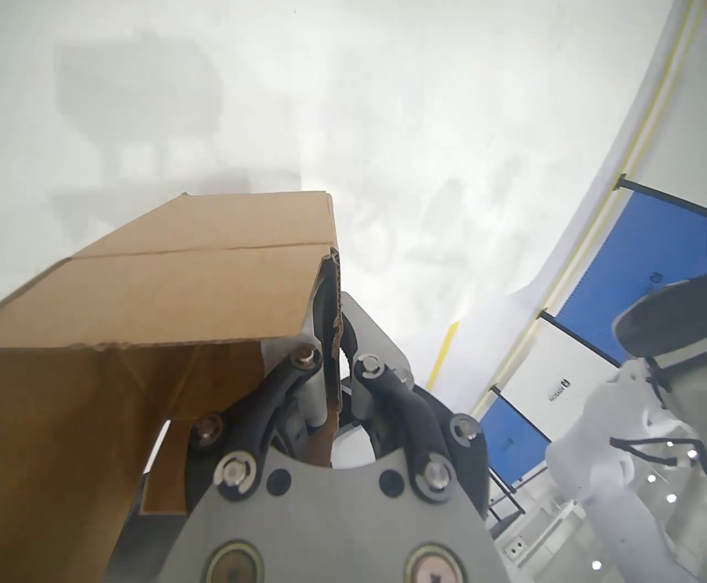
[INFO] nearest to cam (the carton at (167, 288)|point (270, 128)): the carton at (167, 288)
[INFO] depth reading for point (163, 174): 13.9 centimetres
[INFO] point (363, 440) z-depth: 47.5 centimetres
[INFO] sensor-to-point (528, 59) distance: 21.5 centimetres
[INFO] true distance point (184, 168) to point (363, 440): 48.8 centimetres
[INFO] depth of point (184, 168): 14.2 centimetres
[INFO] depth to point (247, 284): 7.5 centimetres
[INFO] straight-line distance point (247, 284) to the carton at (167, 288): 2.2 centimetres
